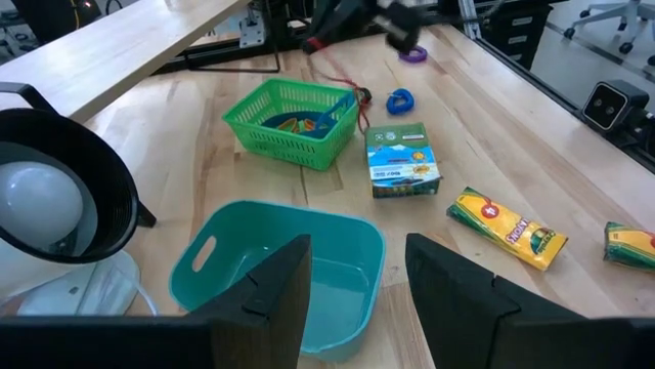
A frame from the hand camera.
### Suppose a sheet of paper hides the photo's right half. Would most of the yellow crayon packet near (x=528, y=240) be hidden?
yes

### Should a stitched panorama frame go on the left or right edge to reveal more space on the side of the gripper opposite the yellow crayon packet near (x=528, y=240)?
left

